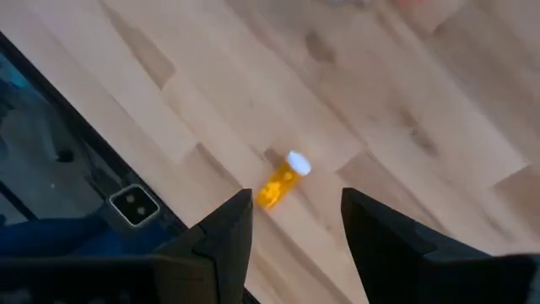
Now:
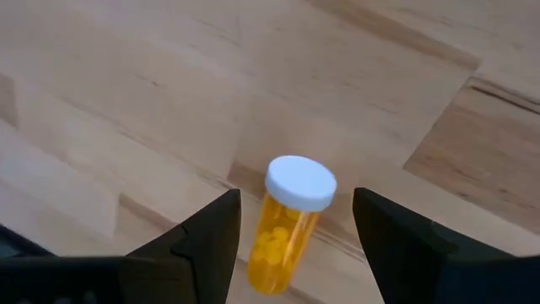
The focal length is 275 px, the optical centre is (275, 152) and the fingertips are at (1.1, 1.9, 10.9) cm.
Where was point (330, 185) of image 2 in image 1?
[308, 168]
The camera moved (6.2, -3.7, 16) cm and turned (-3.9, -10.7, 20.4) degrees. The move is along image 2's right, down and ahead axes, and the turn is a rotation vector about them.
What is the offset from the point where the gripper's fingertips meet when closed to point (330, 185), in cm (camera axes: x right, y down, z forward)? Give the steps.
Same point in image 1: (308, 168)
Lens distortion: small
With the camera's turn undone = (308, 168) rotated by (3.9, 10.7, -20.4) degrees = (361, 128)
Parallax in y = 128 - 185 = -57 px
Pixels from centre = 128 - 152 = -24 px
Depth = (focal length · move down - pixels from centre · move ahead) / parallax = (275 · (-3.7) - (-24) · 16) / (-57) = (-1017.5 - (-384)) / (-57) = -633.5 / (-57) = 11.1 cm
Right of the camera = (x - centre x) · depth / focal length = (330 - 275) · 11.1 / 275 = 2.2 cm
Down from the camera = (y - centre y) · depth / focal length = (185 - 152) · 11.1 / 275 = 1.3 cm
Offset = (right, down, depth) - fingertips = (2.2, 1.3, 11.1) - (1.1, 1.9, 10.9) = (1.1, -0.6, 0.2) cm
If I closed now, would that point be between the fingertips? yes
